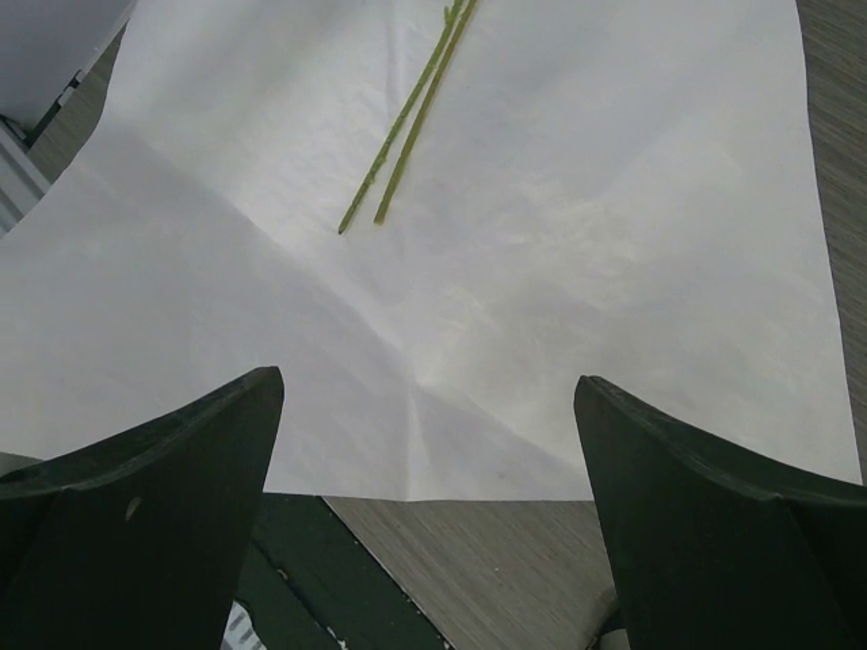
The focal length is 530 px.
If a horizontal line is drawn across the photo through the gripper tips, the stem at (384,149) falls above it.
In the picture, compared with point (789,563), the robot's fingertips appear higher.
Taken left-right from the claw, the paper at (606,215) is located 0.114 metres right.
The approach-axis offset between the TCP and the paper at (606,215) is 0.197 metres.
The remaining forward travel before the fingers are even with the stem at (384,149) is 0.270 metres.
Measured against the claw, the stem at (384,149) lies left.
